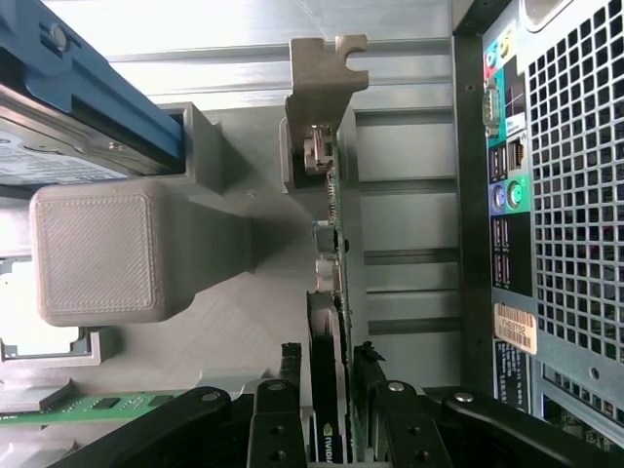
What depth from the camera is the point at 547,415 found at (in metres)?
0.192

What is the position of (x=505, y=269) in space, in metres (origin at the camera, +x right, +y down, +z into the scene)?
(0.094, 0.015, 0.184)

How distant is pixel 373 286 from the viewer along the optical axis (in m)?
0.220

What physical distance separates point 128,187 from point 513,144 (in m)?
0.165

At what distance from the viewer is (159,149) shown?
0.155 metres

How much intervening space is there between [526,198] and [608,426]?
9.1cm

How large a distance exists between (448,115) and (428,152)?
0.024m

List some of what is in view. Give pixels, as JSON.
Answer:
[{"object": "gpu", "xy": [328, 292]}]

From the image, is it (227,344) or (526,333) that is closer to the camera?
(526,333)

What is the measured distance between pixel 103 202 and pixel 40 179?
130mm

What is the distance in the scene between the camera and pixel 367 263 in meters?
0.220

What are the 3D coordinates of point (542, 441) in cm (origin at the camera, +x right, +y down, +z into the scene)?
(4.9, 4.3, 8.0)

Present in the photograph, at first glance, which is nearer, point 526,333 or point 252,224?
point 526,333

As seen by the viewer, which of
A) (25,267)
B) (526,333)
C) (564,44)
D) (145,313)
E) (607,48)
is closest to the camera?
(145,313)

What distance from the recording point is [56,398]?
20.2 centimetres

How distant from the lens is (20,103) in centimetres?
9.0

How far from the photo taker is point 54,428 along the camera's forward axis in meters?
0.215

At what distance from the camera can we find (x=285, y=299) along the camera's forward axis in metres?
0.215
